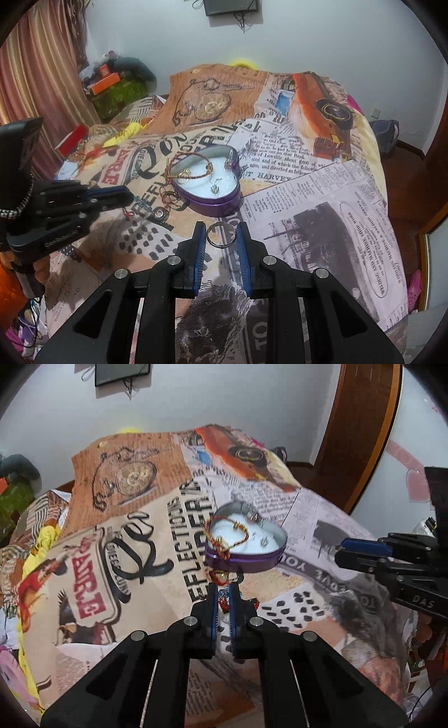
**Question:** Can you measure the heart-shaped tin at [209, 179] to the spot at [328, 145]? Tell me briefly.
**Answer:** ~24.1 centimetres

**Question:** Give me the depth of the spot at [328, 145]. Tell me briefly.
**Answer:** 27.8 centimetres, roughly.

**Question:** As seen in the photo, which lies farther from the camera: the printed bedspread at [322, 213] or the heart-shaped tin at [209, 179]? Answer in a sentence.
**Answer:** The heart-shaped tin is more distant.

**Question:** What depth would a depth sensor at the camera report for the spot at [241, 44]? Tell me briefly.
**Answer:** Approximately 100.1 centimetres.

**Question:** From the camera's point of view, which is nearer: the spot at [74, 125] or the spot at [85, 192]? Answer in a sentence.
**Answer:** The spot at [85, 192] is closest.

**Question:** Depth estimate for the spot at [327, 238], please. Answer in a sentence.
**Answer:** It's roughly 15.6 centimetres from the lens.

